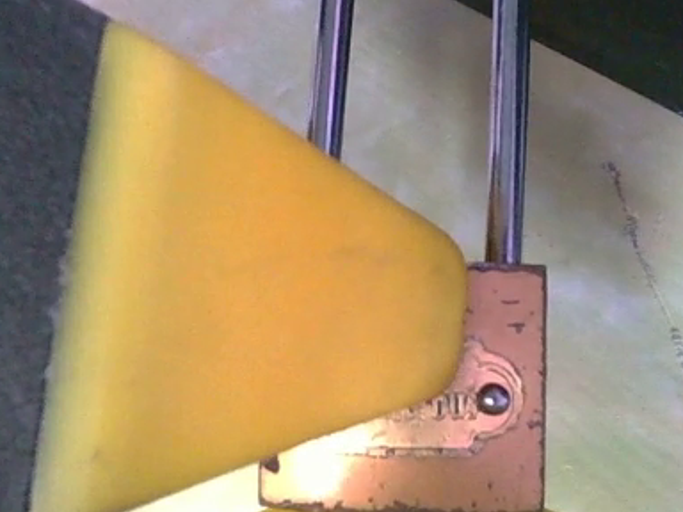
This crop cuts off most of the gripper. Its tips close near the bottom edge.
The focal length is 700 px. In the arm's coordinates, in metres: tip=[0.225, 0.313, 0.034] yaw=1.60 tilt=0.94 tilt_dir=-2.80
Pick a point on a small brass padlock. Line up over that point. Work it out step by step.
Small brass padlock: pixel (484, 404)
Going straight down, the gripper lands at: (404, 506)
Error right in the image: about 0.019 m
Error up in the image: about 0.007 m
Image right, in the arm's axes = (cos(yaw), sin(yaw)) = (cos(1.60), sin(1.60)) = (-0.029, 1.000)
Image up, in the arm's axes = (-sin(yaw), cos(yaw)) = (-1.000, -0.029)
Move = error right * image right + error up * image up = 0.019 * (-0.029, 1.000) + 0.007 * (-1.000, -0.029) = (-0.008, 0.019) m
Target = tip + move = (0.225, 0.313) + (-0.008, 0.019) = (0.217, 0.332) m
Length of the move = sqrt((-0.008)^2 + 0.019^2) = 0.021 m
Lined up before moving (within 0.02 m)? 0.021 >= 0.02, so no
